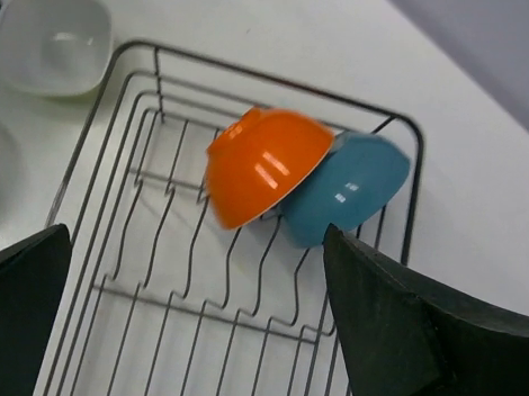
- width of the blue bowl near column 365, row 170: 5 cm
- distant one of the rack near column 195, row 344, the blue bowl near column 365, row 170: the rack
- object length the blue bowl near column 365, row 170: 10 cm
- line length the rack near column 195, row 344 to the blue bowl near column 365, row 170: 22 cm
